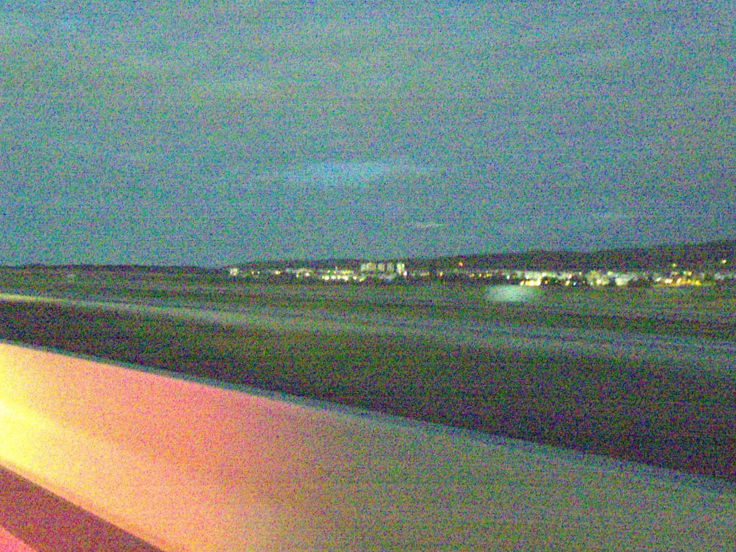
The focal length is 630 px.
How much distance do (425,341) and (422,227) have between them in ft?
49.0

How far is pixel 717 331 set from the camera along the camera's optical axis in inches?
747

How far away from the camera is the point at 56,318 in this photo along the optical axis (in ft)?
31.1

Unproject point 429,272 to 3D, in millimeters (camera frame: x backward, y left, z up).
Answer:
(-28829, -2781, 172)

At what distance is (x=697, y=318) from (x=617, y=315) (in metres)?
2.33

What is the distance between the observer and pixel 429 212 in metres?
28.8

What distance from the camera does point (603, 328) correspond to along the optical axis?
21.0 m

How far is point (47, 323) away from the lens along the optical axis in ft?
28.0

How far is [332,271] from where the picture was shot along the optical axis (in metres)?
4.42

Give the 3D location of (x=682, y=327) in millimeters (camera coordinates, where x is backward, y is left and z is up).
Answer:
(-19670, -9564, -1485)

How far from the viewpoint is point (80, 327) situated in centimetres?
806

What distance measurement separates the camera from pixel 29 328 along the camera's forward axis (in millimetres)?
7554

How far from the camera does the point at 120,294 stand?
4083cm

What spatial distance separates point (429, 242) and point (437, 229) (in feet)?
2.25

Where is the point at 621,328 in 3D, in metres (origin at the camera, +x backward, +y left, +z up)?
(-20.73, -8.17, -1.61)
